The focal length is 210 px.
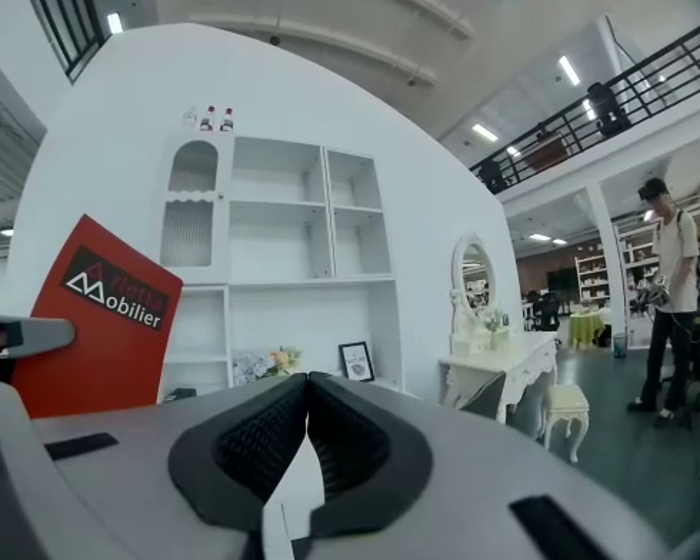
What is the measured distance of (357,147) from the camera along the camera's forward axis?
4.162 feet

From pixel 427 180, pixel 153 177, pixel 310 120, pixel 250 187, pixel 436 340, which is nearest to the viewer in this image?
pixel 153 177

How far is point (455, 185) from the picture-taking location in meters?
1.783

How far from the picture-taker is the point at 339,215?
0.967 meters

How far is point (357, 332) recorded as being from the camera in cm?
111.4

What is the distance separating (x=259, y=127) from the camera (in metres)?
0.918

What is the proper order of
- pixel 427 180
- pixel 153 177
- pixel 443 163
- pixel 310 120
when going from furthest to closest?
pixel 443 163 > pixel 427 180 > pixel 310 120 > pixel 153 177

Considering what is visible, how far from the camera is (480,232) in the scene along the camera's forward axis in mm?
1844

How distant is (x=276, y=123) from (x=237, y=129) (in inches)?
9.11

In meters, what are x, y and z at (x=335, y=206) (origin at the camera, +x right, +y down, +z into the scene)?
(-0.059, -0.313, 0.885)

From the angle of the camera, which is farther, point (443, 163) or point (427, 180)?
point (443, 163)

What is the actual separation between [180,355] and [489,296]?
211.1 centimetres

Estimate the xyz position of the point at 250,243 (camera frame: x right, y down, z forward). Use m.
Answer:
(-0.461, -0.169, 0.923)

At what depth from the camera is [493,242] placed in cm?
193.4

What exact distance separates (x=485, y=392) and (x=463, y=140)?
6674mm

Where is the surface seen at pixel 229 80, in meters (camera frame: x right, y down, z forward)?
(-0.667, -1.190, 0.842)

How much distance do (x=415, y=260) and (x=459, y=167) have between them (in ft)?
4.285

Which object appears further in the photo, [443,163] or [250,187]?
[443,163]

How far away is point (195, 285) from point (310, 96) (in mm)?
1418

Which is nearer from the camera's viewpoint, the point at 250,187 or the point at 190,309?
the point at 190,309

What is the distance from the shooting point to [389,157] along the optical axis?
1.411 m

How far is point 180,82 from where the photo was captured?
676mm

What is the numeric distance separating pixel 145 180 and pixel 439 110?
21.117 ft
